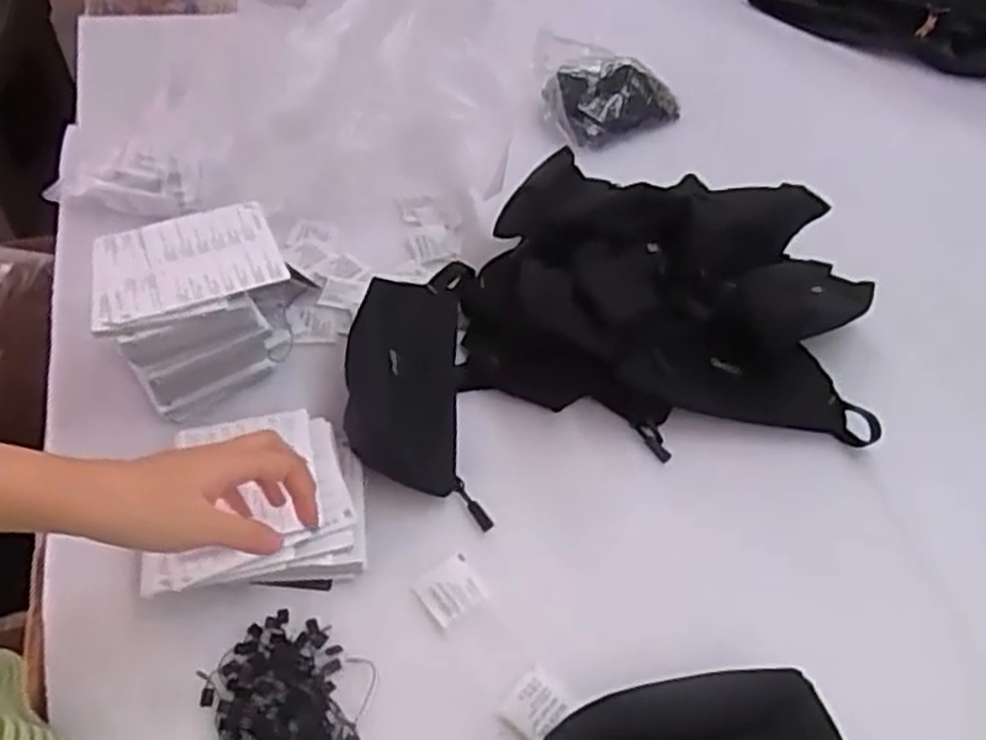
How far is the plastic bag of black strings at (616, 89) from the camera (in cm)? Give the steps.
Opposite edges: (535, 67), (680, 113)
Physical size ≈ 16.7 cm
Apparent size = √((680 − 535)² + (113 − 67)²) = 152 px
Focal length ≈ 860 px
Depth = focal length × physical size ÷ apparent size = 860 × 16.7 ÷ 152 = 94.5 cm
